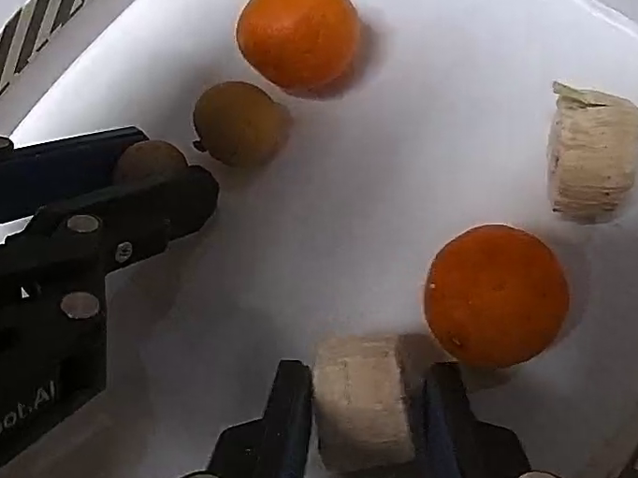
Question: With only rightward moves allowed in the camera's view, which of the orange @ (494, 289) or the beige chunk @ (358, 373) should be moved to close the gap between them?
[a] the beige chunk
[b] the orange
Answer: a

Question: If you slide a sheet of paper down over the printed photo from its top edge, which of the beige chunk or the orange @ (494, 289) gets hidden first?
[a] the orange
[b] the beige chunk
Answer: a

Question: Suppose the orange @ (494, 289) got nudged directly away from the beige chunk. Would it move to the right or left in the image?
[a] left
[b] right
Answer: b

